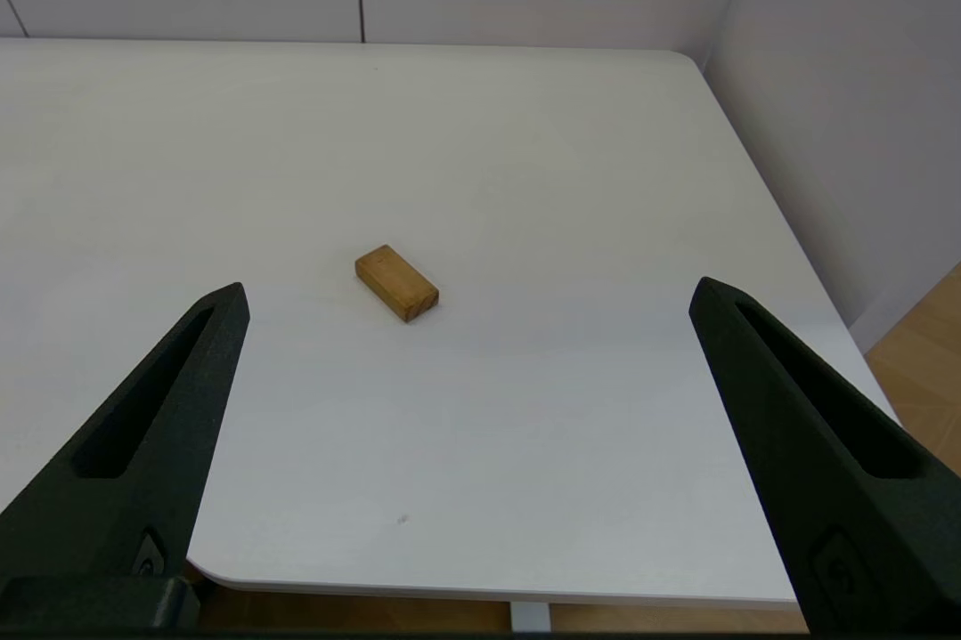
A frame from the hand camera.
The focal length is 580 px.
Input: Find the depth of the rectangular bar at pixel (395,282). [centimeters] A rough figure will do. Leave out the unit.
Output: 39
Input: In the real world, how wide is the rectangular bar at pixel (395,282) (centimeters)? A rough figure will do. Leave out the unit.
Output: 3
